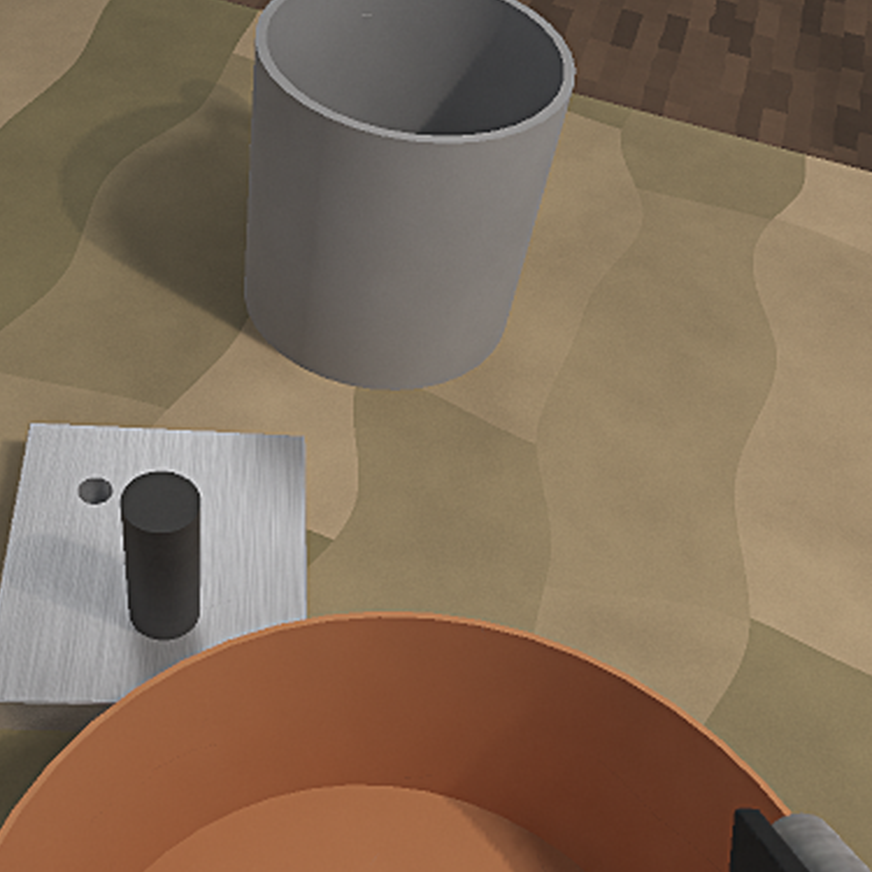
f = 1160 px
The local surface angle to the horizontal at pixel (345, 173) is 90°.
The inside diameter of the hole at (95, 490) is 1 cm.
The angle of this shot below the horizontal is 46°.
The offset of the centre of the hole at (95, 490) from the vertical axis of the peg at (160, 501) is 4 cm.
